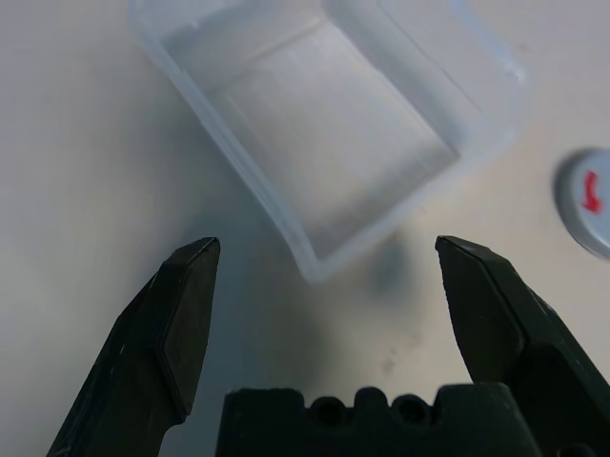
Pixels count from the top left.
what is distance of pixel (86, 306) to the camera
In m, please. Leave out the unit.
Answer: 0.145
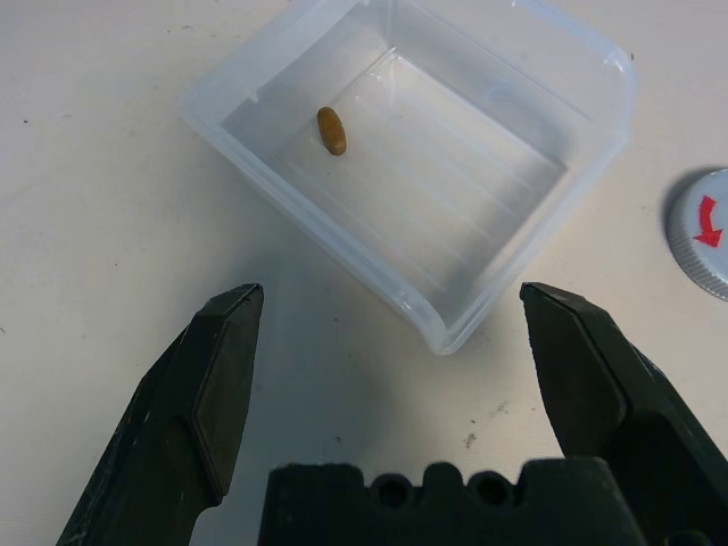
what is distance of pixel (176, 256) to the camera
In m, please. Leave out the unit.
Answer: 0.170
